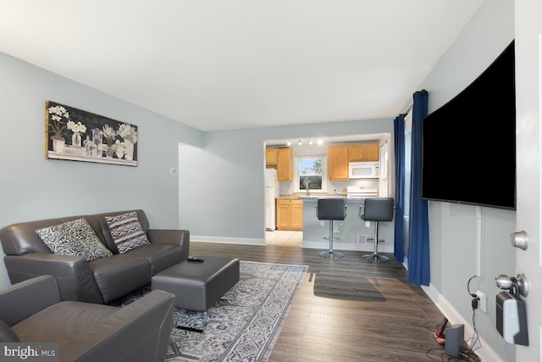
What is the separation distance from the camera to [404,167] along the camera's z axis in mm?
4012

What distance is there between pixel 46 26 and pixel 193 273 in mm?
2419

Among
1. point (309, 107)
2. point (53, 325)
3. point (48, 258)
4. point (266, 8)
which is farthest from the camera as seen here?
point (309, 107)

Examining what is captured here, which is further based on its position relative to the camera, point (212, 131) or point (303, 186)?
point (303, 186)

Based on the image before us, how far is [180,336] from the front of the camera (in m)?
2.05

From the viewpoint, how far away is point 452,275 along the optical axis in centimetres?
226

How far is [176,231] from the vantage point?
354cm

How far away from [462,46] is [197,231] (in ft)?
18.3

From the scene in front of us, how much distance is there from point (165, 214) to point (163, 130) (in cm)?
152

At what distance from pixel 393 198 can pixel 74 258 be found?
433 cm

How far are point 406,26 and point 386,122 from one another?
2.98m

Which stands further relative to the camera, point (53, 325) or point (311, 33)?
point (311, 33)

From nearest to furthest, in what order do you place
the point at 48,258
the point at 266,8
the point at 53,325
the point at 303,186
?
the point at 53,325 < the point at 266,8 < the point at 48,258 < the point at 303,186

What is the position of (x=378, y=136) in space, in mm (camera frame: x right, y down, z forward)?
(2786, -1136, 6348)

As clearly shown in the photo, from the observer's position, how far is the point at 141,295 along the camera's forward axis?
112 inches

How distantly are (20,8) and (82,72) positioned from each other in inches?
41.3

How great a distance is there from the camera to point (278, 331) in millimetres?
2123

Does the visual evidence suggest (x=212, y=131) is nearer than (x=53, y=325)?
No

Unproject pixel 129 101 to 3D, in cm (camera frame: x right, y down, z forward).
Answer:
(-215, -121, 374)

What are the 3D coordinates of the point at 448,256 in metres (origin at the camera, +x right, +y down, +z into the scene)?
(1.69, 0.72, 2.35)

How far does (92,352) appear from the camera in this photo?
0.94m

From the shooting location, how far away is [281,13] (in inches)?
72.6

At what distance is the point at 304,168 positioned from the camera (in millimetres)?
7707
